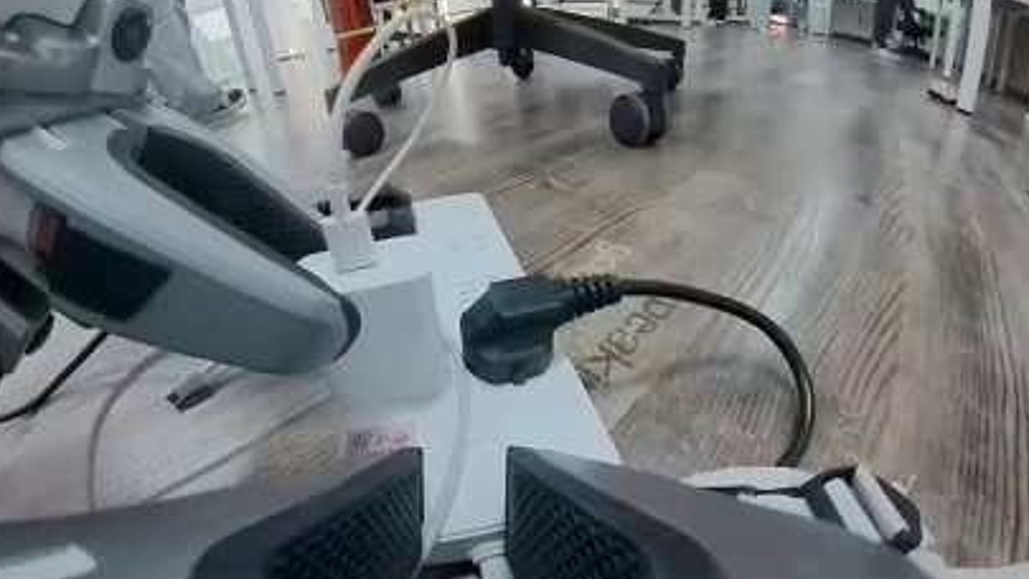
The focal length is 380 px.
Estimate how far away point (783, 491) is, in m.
0.10
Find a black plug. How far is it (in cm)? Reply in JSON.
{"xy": [514, 318], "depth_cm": 12.7}
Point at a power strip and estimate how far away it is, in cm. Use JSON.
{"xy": [458, 237], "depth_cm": 22.6}
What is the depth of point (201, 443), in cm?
15.5
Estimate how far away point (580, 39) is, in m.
0.43
